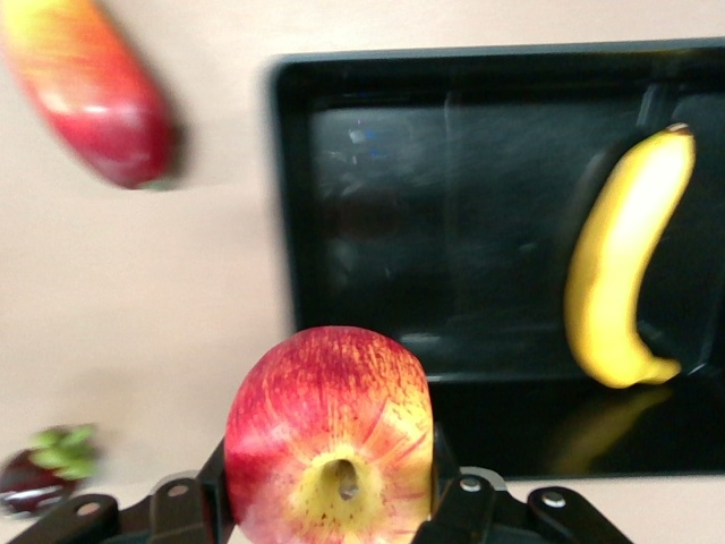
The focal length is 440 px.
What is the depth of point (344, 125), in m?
0.292
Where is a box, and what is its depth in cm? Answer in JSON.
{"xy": [444, 175], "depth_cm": 30.2}
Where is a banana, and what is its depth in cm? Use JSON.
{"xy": [640, 195], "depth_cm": 27.1}
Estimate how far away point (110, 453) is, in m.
0.387
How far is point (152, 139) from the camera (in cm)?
25.8
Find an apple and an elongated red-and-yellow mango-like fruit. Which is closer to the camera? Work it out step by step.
Apple: at (329, 439), depth ≈ 12.4 cm
Elongated red-and-yellow mango-like fruit: at (76, 68), depth ≈ 23.4 cm
Compare the depths: 12.4 < 23.4
Closer: apple
